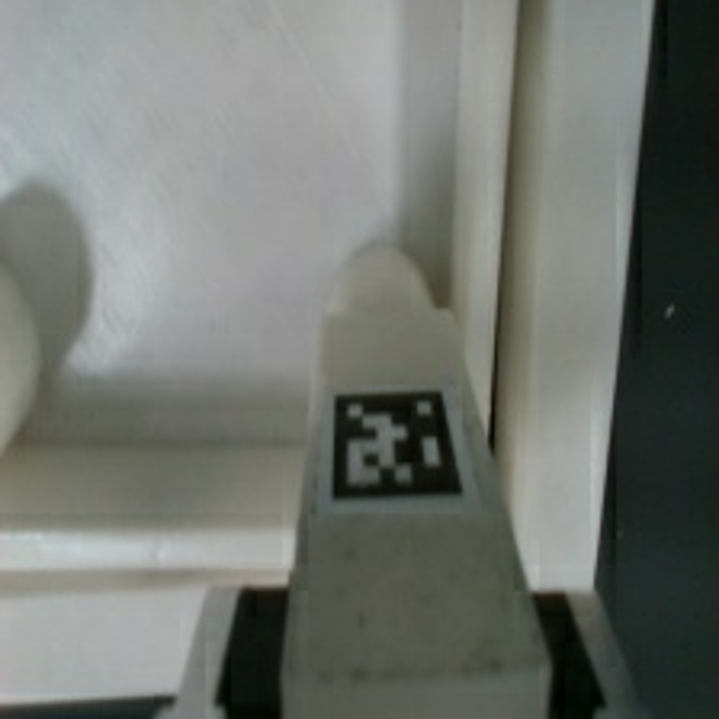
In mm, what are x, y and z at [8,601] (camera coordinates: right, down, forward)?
(-92, 36, 130)

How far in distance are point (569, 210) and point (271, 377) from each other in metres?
0.082

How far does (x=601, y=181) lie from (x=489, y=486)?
0.057 meters

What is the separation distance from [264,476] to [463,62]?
0.081m

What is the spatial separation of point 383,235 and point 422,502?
7.1cm

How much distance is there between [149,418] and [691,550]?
0.571ft

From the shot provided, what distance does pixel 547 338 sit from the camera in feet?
0.386

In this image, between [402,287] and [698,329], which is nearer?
[402,287]

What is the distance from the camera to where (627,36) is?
0.336ft

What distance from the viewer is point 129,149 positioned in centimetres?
13.1

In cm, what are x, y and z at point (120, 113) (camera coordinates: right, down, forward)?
(-6.2, -3.4, 12.9)

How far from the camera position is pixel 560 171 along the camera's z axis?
0.357ft

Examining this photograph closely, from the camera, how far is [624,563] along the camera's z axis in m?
0.168

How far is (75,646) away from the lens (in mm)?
134

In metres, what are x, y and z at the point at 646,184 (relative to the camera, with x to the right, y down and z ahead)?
(0.077, -0.026, 0.140)

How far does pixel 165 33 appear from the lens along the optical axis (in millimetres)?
125

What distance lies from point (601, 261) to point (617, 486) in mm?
66

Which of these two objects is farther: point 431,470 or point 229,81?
point 229,81

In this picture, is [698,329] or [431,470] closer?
[431,470]

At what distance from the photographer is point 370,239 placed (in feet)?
0.449

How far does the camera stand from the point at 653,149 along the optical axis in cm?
13.7

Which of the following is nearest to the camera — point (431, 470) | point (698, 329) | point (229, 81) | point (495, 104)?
point (431, 470)

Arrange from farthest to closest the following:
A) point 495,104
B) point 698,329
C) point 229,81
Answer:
point 698,329, point 229,81, point 495,104
